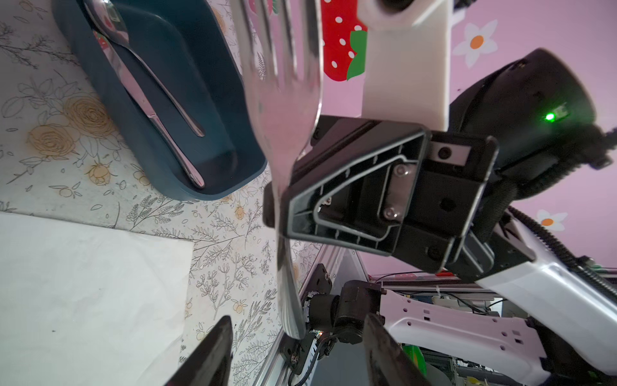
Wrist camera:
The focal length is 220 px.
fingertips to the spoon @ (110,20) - 0.33 m
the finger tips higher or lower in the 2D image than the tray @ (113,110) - lower
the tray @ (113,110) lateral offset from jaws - 0.18 m left
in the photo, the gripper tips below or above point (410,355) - above
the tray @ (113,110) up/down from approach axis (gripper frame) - 0.07 m up
